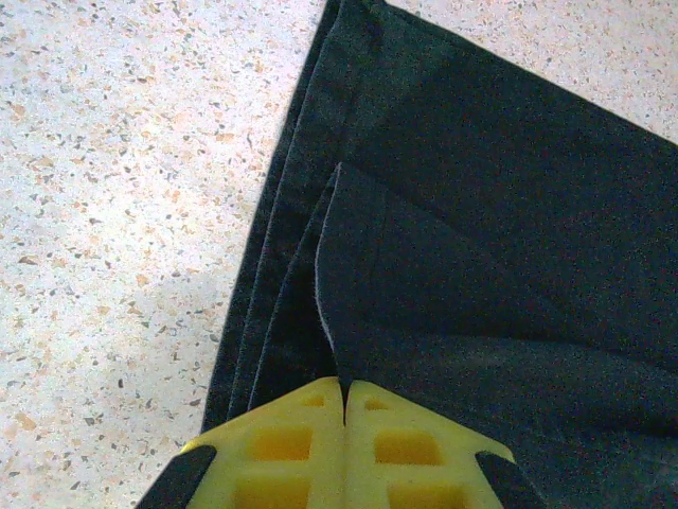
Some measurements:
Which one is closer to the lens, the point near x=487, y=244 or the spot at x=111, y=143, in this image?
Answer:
The spot at x=111, y=143
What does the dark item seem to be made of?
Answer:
It seems to be made of fabric.
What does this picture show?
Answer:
A yellow two-fingered gripper is at the edge of a dark, folded piece of cloth lying on a pale speckled surface.
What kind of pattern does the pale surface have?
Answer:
It is covered in small brown, orange and grey speckles.
